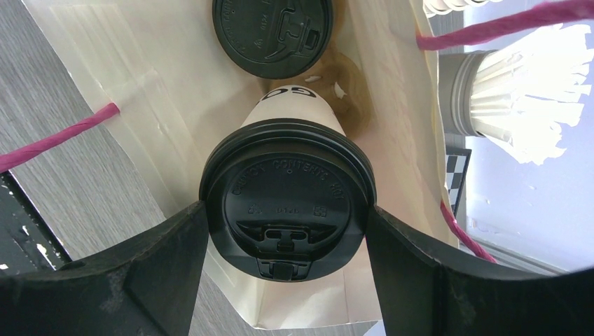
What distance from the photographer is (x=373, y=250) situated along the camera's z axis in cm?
13.0

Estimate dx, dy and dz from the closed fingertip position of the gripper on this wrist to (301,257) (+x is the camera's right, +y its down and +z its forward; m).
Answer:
(0.007, 0.025, 0.001)

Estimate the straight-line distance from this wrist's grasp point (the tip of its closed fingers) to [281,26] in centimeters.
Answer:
12.2

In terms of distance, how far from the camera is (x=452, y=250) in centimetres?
8.7

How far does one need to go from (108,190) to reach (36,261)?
0.286 ft

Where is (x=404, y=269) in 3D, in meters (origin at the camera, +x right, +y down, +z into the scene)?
(0.035, 0.031, 0.095)

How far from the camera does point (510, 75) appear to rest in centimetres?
29.6

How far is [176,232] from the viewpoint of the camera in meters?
0.103

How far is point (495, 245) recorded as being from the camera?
2.455 feet

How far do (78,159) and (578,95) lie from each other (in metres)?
0.538

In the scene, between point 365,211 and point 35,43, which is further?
point 35,43

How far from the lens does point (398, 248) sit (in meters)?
0.100

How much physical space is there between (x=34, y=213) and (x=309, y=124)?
284mm

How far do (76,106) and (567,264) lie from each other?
883 mm

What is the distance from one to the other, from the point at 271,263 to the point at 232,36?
147 mm

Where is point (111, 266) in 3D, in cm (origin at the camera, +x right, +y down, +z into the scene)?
(-4.3, 2.2, 7.0)

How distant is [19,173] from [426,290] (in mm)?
326

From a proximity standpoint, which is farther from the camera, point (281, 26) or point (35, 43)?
point (35, 43)

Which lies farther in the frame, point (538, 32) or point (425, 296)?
point (538, 32)

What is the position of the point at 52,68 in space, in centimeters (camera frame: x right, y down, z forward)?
(-20.5, -8.8, 25.5)

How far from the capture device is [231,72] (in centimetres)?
24.2

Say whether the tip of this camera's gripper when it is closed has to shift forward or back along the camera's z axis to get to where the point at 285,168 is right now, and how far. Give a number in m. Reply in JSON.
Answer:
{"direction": "back", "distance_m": 0.021}

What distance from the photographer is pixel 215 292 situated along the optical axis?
1.293 feet

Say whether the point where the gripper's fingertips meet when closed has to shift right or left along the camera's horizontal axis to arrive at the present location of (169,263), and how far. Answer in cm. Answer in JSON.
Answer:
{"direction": "left", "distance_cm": 3.7}

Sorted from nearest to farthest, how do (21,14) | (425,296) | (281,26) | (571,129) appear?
(425,296), (281,26), (21,14), (571,129)

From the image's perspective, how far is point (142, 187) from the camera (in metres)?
0.317

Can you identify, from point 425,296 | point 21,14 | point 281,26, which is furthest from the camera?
point 21,14
